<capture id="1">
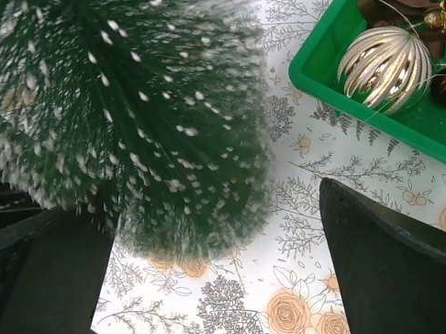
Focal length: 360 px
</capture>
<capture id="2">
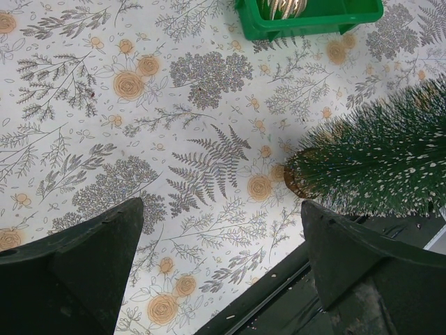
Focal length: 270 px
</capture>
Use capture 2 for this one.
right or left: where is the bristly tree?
right
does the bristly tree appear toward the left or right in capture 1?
left
